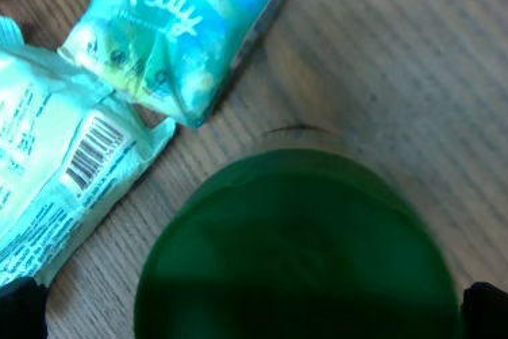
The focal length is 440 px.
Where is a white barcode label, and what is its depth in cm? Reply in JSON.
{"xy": [103, 138], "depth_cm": 15.1}
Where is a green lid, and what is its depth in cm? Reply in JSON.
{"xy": [296, 295], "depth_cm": 8.3}
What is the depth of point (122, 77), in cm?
14.2
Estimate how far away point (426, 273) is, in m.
0.082
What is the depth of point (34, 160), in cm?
15.4
